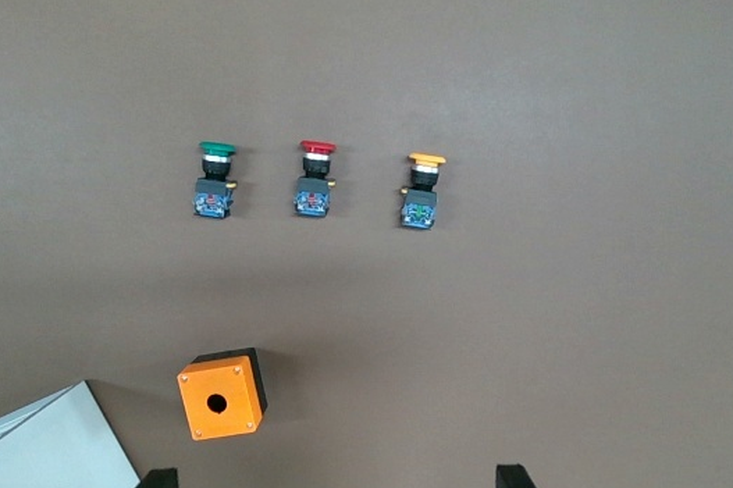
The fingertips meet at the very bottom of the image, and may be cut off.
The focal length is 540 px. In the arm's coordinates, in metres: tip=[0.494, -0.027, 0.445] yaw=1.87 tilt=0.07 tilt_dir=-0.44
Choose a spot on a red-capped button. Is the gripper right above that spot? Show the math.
Red-capped button: pixel (312, 146)
Where the gripper would land: (379, 265)
Gap right in the image ~ -0.068 m
Gap up in the image ~ 0.130 m
Image right, in the arm's axes = (cos(yaw), sin(yaw)) = (cos(1.87), sin(1.87)) = (-0.295, 0.956)
Image up, in the arm's axes = (-sin(yaw), cos(yaw)) = (-0.956, -0.295)
Move = gap right * image right + gap up * image up = -0.068 * (-0.295, 0.956) + 0.130 * (-0.956, -0.295) = (-0.104, -0.103) m
Goal = tip + move = (0.494, -0.027) + (-0.104, -0.103) = (0.390, -0.130) m
Distance to move = sqrt((-0.104)**2 + (-0.103)**2) = 0.146 m
Lined up (within 0.02 m)? 0.146 >= 0.02, so no
